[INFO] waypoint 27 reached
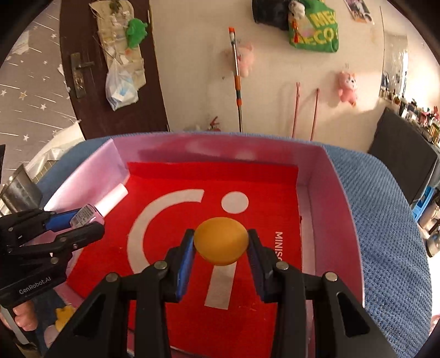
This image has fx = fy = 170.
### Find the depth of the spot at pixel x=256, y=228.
about 0.176 metres

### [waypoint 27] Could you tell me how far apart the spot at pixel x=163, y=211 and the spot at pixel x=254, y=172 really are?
about 0.126 metres

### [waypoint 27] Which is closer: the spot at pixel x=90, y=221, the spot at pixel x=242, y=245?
the spot at pixel x=242, y=245

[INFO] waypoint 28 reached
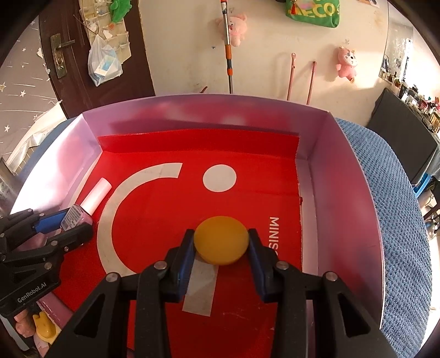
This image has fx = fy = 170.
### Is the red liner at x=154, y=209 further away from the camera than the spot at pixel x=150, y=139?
no

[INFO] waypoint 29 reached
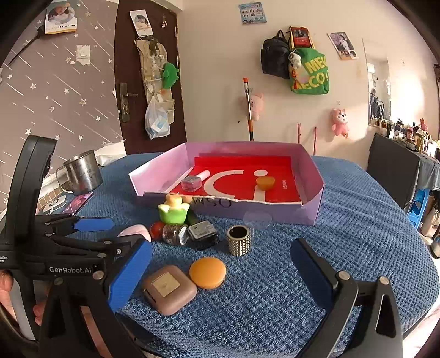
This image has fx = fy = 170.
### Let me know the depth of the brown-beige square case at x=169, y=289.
about 0.139 metres

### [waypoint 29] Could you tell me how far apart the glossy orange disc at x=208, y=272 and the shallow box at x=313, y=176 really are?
about 0.215 metres

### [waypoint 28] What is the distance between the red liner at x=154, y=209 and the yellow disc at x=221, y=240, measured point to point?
about 0.076 metres

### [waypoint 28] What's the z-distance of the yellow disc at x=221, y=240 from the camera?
about 0.110 metres

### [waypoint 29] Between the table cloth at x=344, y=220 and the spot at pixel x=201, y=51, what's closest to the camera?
the table cloth at x=344, y=220

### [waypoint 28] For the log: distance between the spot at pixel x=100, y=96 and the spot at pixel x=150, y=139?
about 0.909 metres

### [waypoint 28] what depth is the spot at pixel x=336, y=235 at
about 0.096 metres

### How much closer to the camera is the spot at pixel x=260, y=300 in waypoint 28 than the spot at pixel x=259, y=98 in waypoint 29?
1.089 metres

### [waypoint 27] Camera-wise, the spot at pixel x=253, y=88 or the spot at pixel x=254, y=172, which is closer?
the spot at pixel x=254, y=172

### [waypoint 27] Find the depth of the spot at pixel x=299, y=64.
about 0.790 metres

